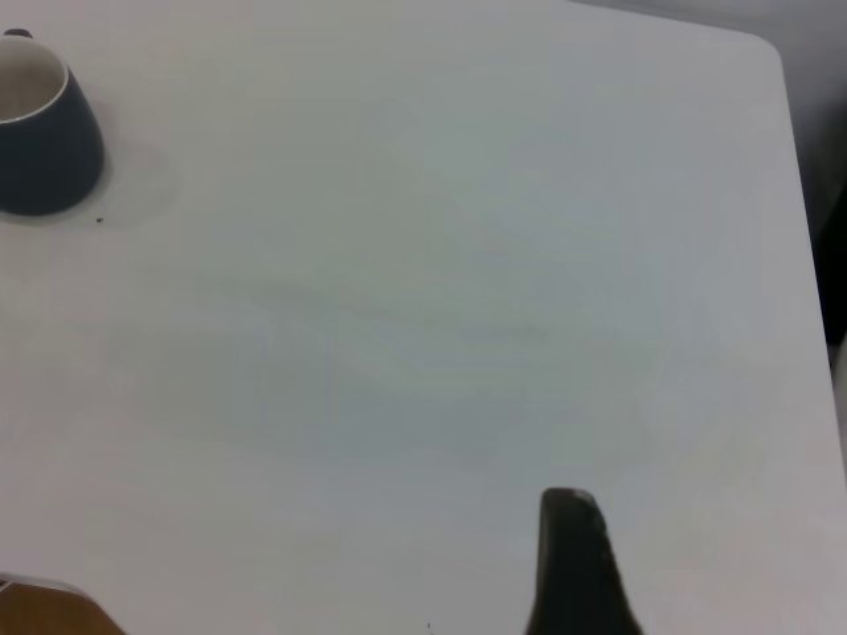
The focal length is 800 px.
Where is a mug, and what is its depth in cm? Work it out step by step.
Pixel: (46, 134)
Edge pixels: (52, 52), (52, 213)
Apparent span = 213 − 52 = 161 px
Real span ≈ 10.4 cm
Distance = focal length × real span ÷ apparent span = 800 × 10.4 ÷ 161 = 51.7 cm
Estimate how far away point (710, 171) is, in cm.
62.3
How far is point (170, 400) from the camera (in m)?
0.492
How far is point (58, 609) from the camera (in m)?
0.430
